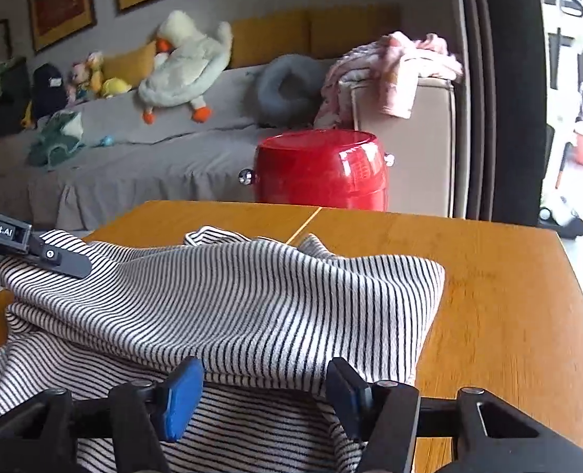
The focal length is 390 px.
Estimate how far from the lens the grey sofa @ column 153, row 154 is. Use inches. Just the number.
53.6

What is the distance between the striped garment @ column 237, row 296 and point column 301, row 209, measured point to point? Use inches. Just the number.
10.9

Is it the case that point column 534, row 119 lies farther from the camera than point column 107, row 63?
No

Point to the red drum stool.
column 321, row 170

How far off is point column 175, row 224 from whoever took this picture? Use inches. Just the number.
18.0

